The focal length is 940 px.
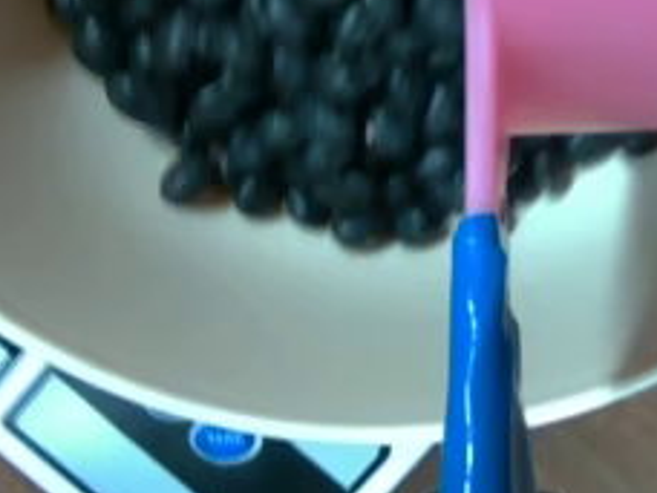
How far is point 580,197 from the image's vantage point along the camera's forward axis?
0.549 feet

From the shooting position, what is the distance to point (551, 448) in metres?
0.22

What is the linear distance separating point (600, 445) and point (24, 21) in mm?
153

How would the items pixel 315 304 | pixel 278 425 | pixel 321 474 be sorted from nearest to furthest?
pixel 278 425 < pixel 315 304 < pixel 321 474

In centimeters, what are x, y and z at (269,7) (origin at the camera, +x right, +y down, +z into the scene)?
(-0.9, -4.0, 15.9)

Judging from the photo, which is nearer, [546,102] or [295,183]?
[546,102]

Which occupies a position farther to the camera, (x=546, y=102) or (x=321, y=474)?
(x=321, y=474)

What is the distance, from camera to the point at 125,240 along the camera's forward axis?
154 millimetres

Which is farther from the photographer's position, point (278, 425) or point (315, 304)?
point (315, 304)

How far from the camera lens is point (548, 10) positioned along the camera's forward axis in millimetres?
82

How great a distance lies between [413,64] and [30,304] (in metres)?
0.07

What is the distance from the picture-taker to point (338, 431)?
0.391ft

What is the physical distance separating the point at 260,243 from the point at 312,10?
4.1cm

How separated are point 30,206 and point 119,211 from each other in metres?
0.02

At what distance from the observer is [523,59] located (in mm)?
87

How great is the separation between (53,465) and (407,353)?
11.3 cm

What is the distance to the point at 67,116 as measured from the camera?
165 millimetres

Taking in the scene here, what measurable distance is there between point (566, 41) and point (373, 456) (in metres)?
0.14

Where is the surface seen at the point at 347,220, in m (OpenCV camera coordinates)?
(0.004, -0.005, 0.171)

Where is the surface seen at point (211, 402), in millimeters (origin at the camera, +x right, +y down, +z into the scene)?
(-14, 20, 124)

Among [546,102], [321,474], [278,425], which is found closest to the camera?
[546,102]

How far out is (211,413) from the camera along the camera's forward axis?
12.3 cm

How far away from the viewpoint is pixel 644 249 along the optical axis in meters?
0.14
